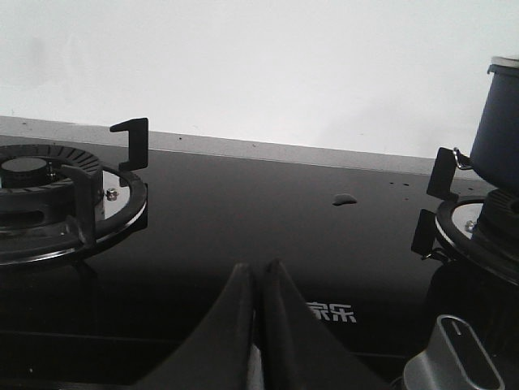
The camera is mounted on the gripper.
Q: Would the bare burner near (x=36, y=191) need a longer hook than the grey control knob near (x=454, y=357) to pull it in to the camera? Format: JSON
A: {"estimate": "yes"}
Q: Would shifting the grey control knob near (x=454, y=357) to the left, in the camera's view, reduce its clearance from the bare burner near (x=36, y=191)? Format: JSON
A: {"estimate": "yes"}
Q: After rotating the image 360 degrees, does the grey control knob near (x=454, y=357) appear to the left of the bare burner near (x=36, y=191)? Format: JSON
A: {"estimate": "no"}
Q: Pushed sideways the short way to the frame's border, which border does the pot near (x=497, y=122) hit, left or right? Format: JSON
A: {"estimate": "right"}
Q: Of the statements the bare burner near (x=36, y=191) is nearer or the grey control knob near (x=454, y=357) is nearer, regarding closeness to the lens, which one is an error? Format: JSON
A: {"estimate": "the bare burner is nearer"}
Q: Suppose a robot drags the pot near (x=497, y=122) a little to the left. Relative to the image, is that away from the centre or toward the centre? Format: JSON
A: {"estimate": "toward the centre"}
